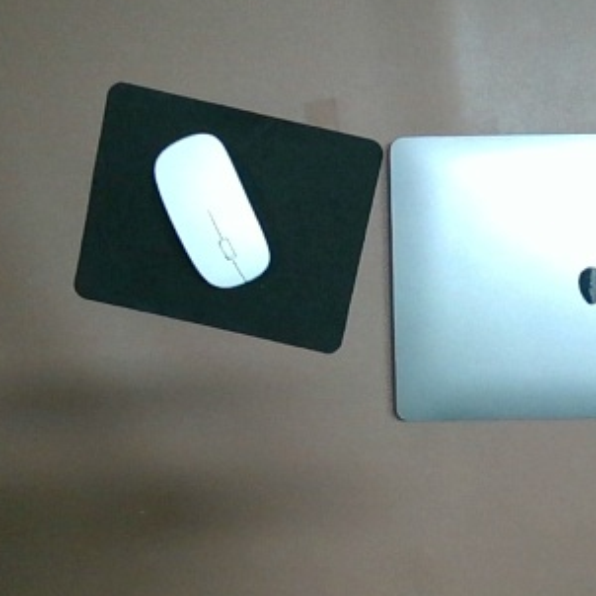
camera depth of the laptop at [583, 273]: 56.9 cm
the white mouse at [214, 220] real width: 5.7 cm
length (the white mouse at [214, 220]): 11.2 cm
